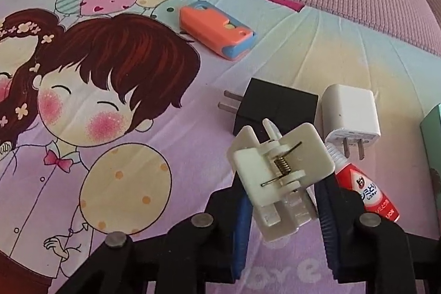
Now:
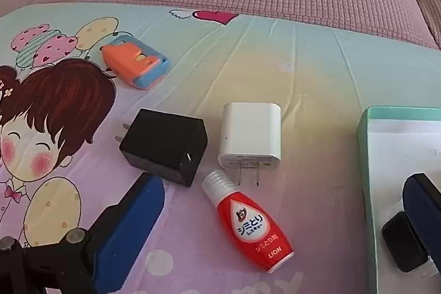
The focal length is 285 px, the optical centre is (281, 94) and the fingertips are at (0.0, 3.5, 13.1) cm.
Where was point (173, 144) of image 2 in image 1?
[298, 116]
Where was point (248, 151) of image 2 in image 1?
[359, 128]
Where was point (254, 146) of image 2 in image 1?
[363, 124]
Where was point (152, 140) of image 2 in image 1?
[275, 109]
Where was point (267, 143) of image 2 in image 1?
[373, 123]
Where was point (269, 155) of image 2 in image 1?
[375, 133]
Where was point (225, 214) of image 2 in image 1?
[345, 182]
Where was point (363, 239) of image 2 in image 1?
[435, 208]
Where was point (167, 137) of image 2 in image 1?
[292, 109]
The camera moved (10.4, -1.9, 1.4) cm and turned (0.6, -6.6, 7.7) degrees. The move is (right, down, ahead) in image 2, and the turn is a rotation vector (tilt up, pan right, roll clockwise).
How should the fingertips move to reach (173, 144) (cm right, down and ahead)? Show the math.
Match in image 1: (298, 116)
Lens distortion: small
Without the rotation = (298, 116) rotated by (-0.6, 6.6, -7.7) degrees = (334, 115)
Shift in x = 334 - 173 = 161 px
Pixels from centre = 334 - 281 = 53 px
Depth = (focal length * move right - pixels from centre * move ahead) / shift = (285 * 10.4 - 53 * 1.4) / 161 = (2964 - 74.2) / 161 = 2889.8 / 161 = 17.9 cm
Right of the camera: about -7.3 cm
Down from the camera: about 3.4 cm
Offset = (right, down, depth) - fingertips = (-7.3, 3.4, 17.9) - (0.0, 3.5, 13.1) = (-7.3, -0.1, 4.8) cm
Would the fingertips close on that exact spot? no
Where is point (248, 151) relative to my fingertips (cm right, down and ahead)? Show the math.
Match in image 1: (359, 128)
Lens distortion: small
Without the rotation = (359, 128) rotated by (-0.6, 6.6, -7.7) degrees = (400, 119)
Shift in x = 400 - 248 = 152 px
Pixels from centre = 400 - 281 = 119 px
Depth = (focal length * move right - pixels from centre * move ahead) / shift = (285 * 10.4 - 119 * 1.4) / 152 = (2964 - 166.6) / 152 = 2797.4 / 152 = 18.4 cm
Right of the camera = (x - centre x) * depth / focal length = (248 - 281) * 18.4 / 285 = -2.1 cm
Down from the camera = (y - centre y) * depth / focal length = (151 - 94) * 18.4 / 285 = 3.7 cm
Offset = (right, down, depth) - fingertips = (-2.1, 3.7, 18.4) - (0.0, 3.5, 13.1) = (-2.1, 0.2, 5.3) cm
Would the fingertips close on that exact spot? no
